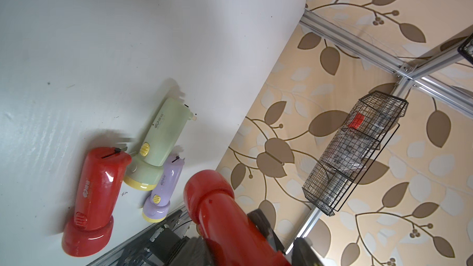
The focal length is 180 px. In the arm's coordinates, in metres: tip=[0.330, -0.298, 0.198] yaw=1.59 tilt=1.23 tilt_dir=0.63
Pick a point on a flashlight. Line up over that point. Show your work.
Flashlight: at (229, 229)
Where the gripper would land: (17, 84)
Offset right in the picture ≈ -0.003 m
Offset up in the picture ≈ -0.026 m
Picture right, in the arm's axes = (cos(yaw), sin(yaw)) = (cos(1.59), sin(1.59)) = (-0.019, 1.000)
Picture up, in the arm's axes = (-sin(yaw), cos(yaw)) = (-1.000, -0.019)
Move = offset right × picture right + offset up × picture up = -0.003 × (-0.019, 1.000) + (-0.026) × (-1.000, -0.019) = (0.026, -0.003) m
Target = tip + move = (0.330, -0.298) + (0.026, -0.003) = (0.356, -0.301) m
Distance to move = √(0.026² + (-0.003)²) = 0.026 m
Lined up already (within 0.02 m)? 0.026 ≥ 0.02, so no
